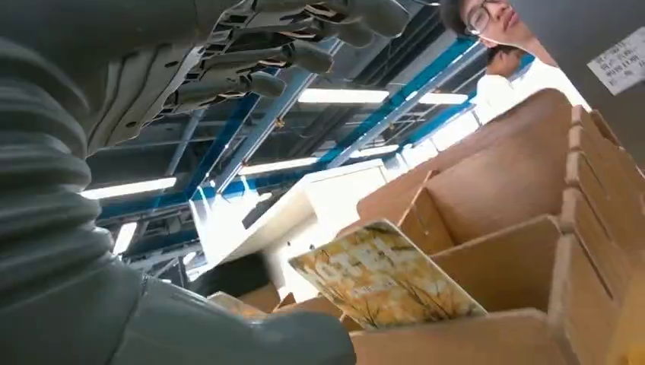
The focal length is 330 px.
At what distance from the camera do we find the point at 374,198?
295 mm

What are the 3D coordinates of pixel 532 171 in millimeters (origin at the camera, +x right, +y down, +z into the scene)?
(119, -10, 191)

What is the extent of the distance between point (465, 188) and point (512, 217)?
0.03 m

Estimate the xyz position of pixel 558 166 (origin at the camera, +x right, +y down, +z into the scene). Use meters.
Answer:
(0.128, -0.012, 0.183)

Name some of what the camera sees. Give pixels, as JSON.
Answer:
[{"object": "yellow patterned card", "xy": [385, 277]}]

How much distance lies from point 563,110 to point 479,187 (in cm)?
6.2

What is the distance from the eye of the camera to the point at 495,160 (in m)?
0.20

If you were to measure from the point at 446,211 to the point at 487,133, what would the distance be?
58 millimetres

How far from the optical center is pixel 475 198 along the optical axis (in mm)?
212

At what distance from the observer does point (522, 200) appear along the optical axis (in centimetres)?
19.4

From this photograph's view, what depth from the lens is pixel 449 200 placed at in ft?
0.73

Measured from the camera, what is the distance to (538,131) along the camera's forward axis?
191 mm

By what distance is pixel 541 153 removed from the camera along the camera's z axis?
0.619ft

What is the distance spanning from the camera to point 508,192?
0.653 ft
